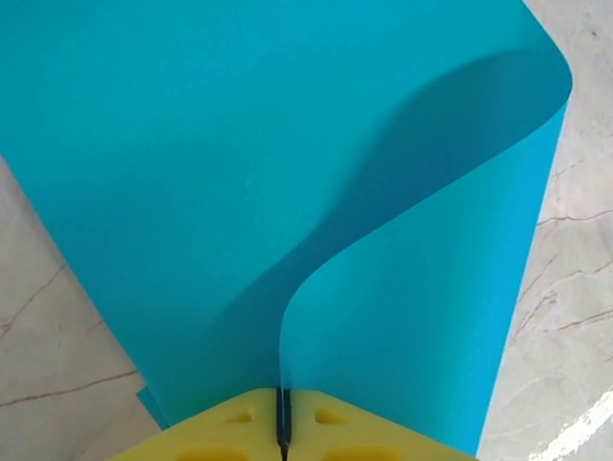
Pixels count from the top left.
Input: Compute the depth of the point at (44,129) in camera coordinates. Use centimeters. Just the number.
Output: 7.8
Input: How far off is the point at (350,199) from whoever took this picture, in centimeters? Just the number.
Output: 9.6
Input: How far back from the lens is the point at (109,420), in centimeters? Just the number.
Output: 8.6
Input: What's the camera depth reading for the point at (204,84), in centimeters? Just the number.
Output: 8.5
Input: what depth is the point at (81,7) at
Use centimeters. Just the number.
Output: 7.8
